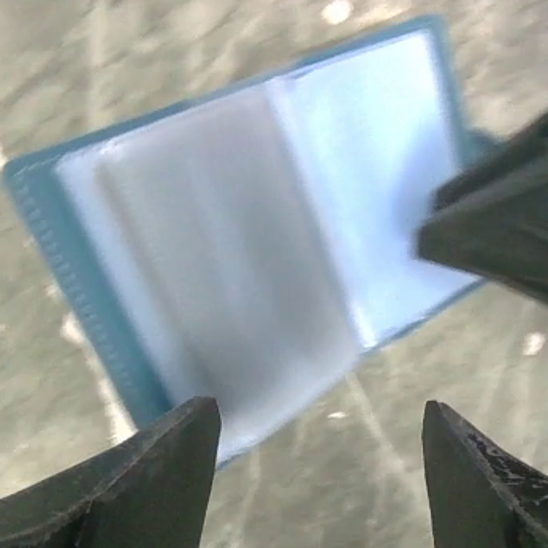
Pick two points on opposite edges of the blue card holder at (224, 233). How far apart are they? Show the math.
True size ≈ 10.6 cm
Opposite edges: (220, 93), (325, 390)
Apparent size = √((325 − 220)² + (390 − 93)²) = 315 px
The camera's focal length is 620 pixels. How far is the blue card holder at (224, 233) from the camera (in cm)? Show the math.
Depth = focal length × true size / apparent size = 620 × 10.6 / 315 = 20.9 cm
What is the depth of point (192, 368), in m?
0.194
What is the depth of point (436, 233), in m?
0.203
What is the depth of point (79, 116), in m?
0.175
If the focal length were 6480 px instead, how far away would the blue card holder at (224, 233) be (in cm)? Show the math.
Depth = focal length × true size / apparent size = 6480 × 10.6 / 315 = 218.1 cm
